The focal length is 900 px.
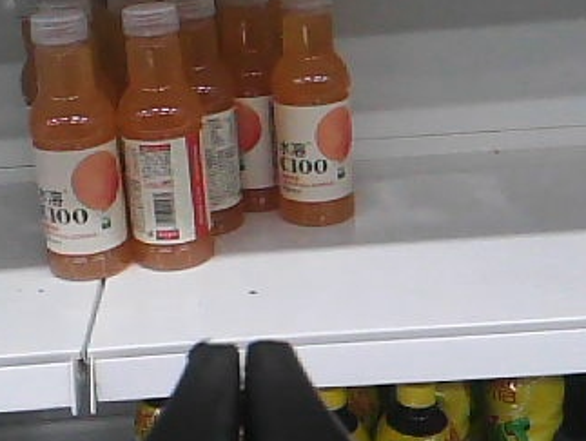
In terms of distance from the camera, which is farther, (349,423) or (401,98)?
(401,98)

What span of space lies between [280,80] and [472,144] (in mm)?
262

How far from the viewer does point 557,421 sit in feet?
2.624

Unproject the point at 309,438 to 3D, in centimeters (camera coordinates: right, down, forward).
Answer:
(0.2, 2.2, 9.1)

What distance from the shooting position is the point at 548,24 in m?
0.864

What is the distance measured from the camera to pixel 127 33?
24.61 inches

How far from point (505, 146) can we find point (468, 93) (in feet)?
0.214

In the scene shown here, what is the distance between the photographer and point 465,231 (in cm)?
72.7

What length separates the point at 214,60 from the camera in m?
0.695

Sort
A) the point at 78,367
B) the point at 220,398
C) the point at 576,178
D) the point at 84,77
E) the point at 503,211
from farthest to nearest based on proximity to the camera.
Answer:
the point at 576,178 → the point at 503,211 → the point at 84,77 → the point at 78,367 → the point at 220,398

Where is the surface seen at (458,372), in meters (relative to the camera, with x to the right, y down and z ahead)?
(0.105, 0.098, 0.591)

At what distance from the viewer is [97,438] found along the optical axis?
0.976 metres

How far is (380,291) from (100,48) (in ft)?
0.883

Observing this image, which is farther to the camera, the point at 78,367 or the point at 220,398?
the point at 78,367

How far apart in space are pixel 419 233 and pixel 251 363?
62.6 cm

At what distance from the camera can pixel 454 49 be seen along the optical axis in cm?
86.7

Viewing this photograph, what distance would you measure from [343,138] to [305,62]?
2.74 inches

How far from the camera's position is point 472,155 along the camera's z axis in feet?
2.926

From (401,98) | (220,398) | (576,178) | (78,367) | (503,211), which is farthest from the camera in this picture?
(401,98)

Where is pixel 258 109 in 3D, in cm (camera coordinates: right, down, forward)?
(-2.9, -9.2, 74.2)

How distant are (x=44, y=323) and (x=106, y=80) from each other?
181 millimetres

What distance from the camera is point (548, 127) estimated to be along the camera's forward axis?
0.899 meters

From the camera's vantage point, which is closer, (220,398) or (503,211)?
(220,398)
